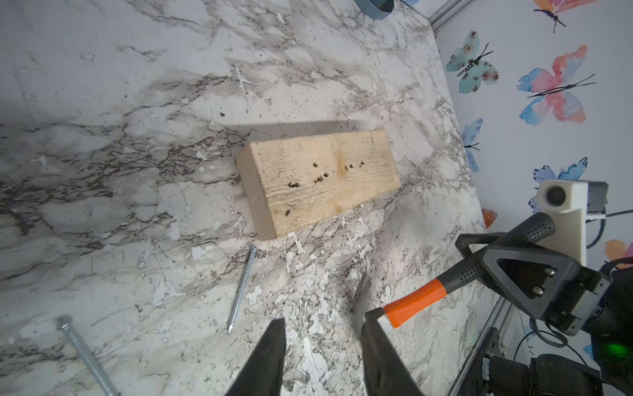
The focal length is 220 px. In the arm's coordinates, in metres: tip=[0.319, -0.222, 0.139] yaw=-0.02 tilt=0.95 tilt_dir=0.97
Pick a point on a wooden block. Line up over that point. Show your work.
Wooden block: pixel (308, 178)
Spot straight below the gripper: (230, 299)
Error right in the picture ≈ 0.049 m
Error up in the picture ≈ 0.102 m
Picture right, in the arm's axes = (cos(yaw), sin(yaw)) = (cos(-0.02), sin(-0.02)) = (1.000, -0.020)
Picture up, in the arm's axes = (-sin(yaw), cos(yaw)) = (0.020, 1.000)
Move = error right × picture right + error up × picture up = 0.049 × (1.000, -0.020) + 0.102 × (0.020, 1.000) = (0.051, 0.101) m
New position = tip + move = (0.319, -0.222) + (0.051, 0.101) = (0.370, -0.121) m
Length of the move = √(0.051² + 0.101²) = 0.113 m
Lined up already (within 0.02 m)? 0.113 ≥ 0.02, so no
